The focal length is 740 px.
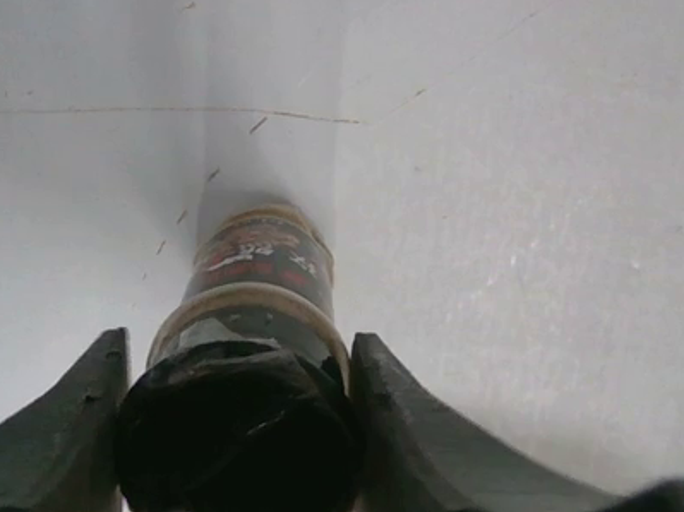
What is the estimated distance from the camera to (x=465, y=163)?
0.710 feet

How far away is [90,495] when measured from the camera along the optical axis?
91mm

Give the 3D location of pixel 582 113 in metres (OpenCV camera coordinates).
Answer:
(0.066, -0.040, 0.216)

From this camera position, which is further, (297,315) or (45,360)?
(45,360)

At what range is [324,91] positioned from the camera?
0.685 ft

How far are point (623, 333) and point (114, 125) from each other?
0.16 meters

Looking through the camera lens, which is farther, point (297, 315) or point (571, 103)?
point (571, 103)

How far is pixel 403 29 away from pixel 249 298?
4.30 inches

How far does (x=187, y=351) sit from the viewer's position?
10.9cm

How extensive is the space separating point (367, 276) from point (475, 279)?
0.03 metres

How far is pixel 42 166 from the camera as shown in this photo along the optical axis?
0.680ft

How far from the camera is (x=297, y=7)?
0.666ft

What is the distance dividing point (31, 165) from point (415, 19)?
11.7 cm

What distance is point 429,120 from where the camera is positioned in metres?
0.21

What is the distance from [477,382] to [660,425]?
0.06 m

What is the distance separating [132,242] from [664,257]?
0.16 metres

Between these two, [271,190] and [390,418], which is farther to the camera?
[271,190]

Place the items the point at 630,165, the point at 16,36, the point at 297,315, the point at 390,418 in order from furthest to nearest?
1. the point at 630,165
2. the point at 16,36
3. the point at 297,315
4. the point at 390,418

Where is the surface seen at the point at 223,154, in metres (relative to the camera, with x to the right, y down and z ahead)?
(-0.034, -0.029, 0.211)

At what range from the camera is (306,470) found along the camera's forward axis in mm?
109

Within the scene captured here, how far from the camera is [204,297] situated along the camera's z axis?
5.25 inches

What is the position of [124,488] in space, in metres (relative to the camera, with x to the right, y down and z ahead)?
(-0.033, 0.035, 0.107)

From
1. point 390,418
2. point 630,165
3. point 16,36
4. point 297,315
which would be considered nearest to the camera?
point 390,418
